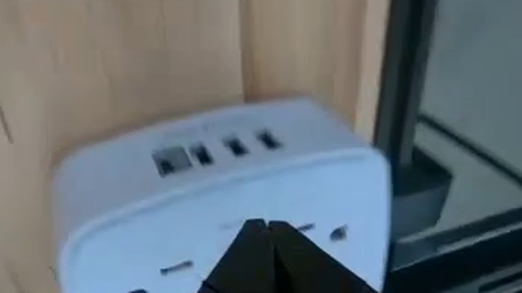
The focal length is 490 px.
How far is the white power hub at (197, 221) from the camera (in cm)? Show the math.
Real size ≈ 11.7 cm
Edge pixels: (58, 254), (389, 178)
Size in pixels = √((389 - 58)² + (254 - 178)²) = 340 px
Distance from the camera = focal length · real size / size in pixels = 490 · 11.7 / 340 = 16.9 cm
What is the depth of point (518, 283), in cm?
30.4
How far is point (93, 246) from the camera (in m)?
0.152
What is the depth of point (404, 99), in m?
0.222
